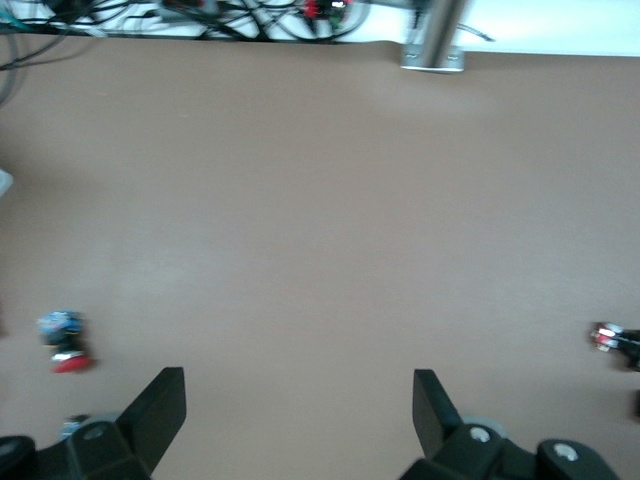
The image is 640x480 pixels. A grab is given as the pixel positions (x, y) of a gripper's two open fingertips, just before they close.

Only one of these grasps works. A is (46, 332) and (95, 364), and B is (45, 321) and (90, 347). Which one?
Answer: A

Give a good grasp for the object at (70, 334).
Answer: [[52, 348], [87, 333]]

